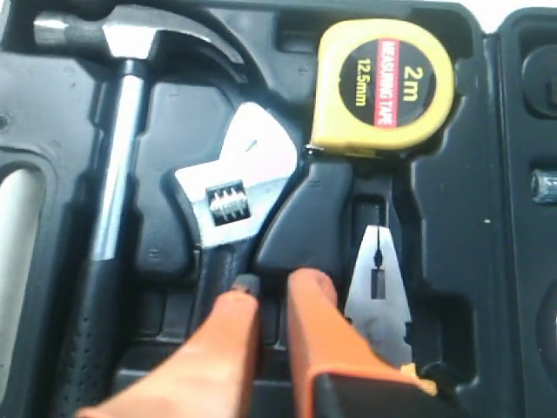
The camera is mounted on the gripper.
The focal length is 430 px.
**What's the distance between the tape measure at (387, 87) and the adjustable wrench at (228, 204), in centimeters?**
Approx. 7.8 cm

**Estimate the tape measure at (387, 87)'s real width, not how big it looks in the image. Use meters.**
Approx. 0.054 m

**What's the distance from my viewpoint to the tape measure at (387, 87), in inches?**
Approx. 6.8 in

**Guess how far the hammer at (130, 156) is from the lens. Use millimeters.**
Approx. 169 mm

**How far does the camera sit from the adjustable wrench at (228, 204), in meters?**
Approx. 0.166 m

